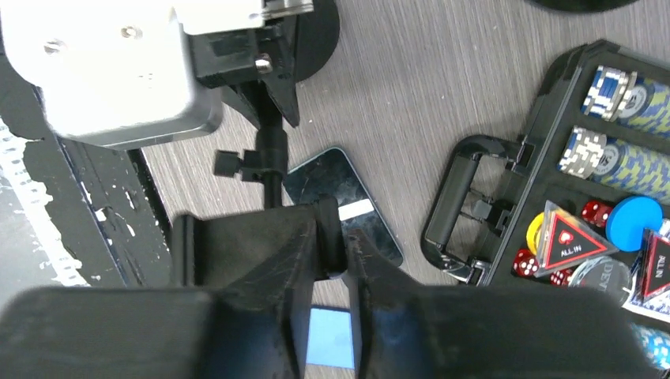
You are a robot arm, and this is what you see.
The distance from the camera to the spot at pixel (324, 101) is 33 centimeters.
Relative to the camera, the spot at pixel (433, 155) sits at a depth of 35 centimeters.
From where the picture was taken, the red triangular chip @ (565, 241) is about 31 centimeters away.
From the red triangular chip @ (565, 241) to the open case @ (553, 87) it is 14 centimeters.
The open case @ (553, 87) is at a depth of 30 centimeters.
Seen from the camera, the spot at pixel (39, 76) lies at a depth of 9 centimeters.
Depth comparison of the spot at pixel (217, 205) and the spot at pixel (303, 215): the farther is the spot at pixel (217, 205).
